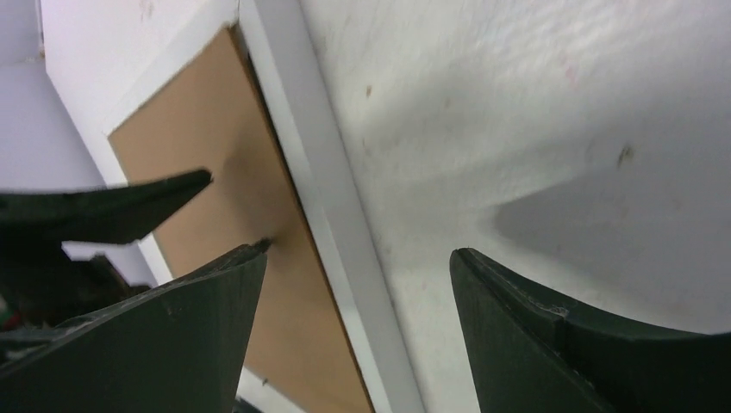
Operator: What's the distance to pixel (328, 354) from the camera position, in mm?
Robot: 257 millimetres.
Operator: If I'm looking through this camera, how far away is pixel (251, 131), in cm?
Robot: About 21.1 centimetres.
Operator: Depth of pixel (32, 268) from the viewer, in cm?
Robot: Roughly 17.1 centimetres.
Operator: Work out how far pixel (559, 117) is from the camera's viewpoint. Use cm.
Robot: Roughly 12.0 centimetres from the viewpoint.
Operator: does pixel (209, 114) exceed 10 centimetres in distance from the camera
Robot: Yep.
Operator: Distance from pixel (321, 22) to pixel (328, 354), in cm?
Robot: Looks like 20.5 centimetres.
